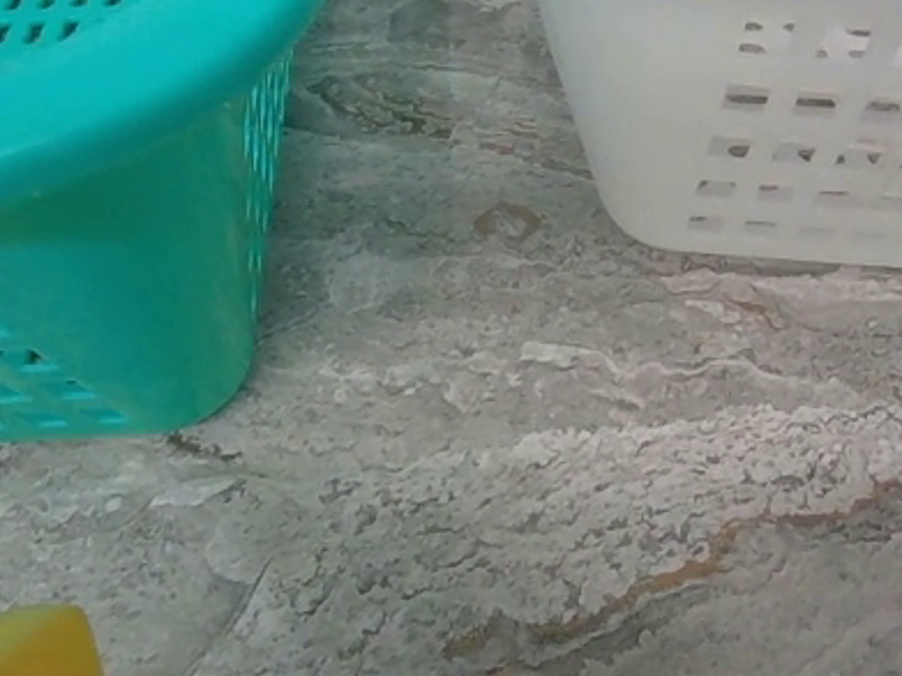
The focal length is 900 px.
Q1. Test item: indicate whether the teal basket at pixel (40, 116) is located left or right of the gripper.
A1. left

